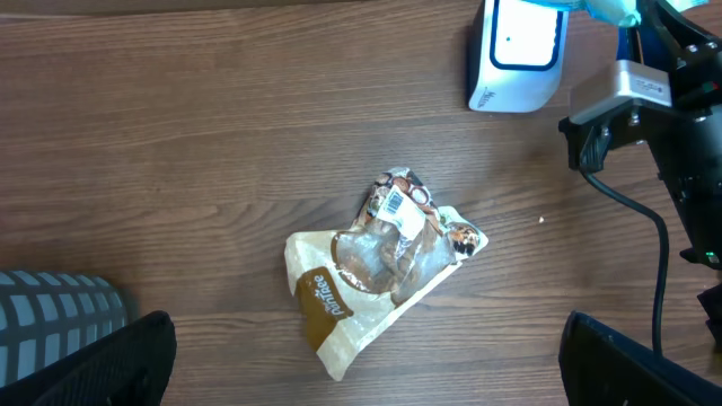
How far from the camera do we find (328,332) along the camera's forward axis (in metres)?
0.37

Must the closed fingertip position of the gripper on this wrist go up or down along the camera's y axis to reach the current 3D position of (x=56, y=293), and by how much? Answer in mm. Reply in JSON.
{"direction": "down", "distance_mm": 38}

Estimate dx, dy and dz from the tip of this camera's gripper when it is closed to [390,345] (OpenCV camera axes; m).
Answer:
(0.032, 0.123, 0.311)

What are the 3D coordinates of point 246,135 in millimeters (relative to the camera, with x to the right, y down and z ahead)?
(-140, -83, 441)

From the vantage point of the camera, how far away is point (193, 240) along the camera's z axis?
1.386 ft

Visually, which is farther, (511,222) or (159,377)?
(511,222)

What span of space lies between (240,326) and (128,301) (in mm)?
133

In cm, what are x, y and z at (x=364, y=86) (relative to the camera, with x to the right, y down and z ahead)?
(0.3, -14.6, 45.1)

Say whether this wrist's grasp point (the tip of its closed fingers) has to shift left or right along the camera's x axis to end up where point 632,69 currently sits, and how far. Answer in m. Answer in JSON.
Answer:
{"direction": "right", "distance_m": 0.163}

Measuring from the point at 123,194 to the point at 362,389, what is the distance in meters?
0.36

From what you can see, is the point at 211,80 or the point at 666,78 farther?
the point at 211,80

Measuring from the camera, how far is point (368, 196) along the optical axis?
16.93 inches

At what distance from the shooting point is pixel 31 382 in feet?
0.20

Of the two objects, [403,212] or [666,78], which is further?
[403,212]

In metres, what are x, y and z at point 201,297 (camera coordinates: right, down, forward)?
(-0.183, 0.105, 0.413)

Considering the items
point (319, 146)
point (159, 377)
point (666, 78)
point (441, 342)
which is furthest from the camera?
point (319, 146)

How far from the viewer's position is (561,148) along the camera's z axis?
17.32 inches

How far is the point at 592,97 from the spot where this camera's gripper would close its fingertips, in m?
0.22

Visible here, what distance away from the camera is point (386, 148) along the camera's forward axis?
17.30 inches

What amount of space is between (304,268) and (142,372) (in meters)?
0.29

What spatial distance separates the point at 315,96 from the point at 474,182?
21.8 centimetres

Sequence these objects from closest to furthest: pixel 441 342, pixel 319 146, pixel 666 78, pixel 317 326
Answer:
pixel 666 78
pixel 317 326
pixel 441 342
pixel 319 146

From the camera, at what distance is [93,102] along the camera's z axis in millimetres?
447

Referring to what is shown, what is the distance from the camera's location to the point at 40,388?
59 mm

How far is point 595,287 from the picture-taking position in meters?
0.42

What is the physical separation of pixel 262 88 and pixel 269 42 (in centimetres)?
6.2

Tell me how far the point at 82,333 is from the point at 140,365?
294 mm
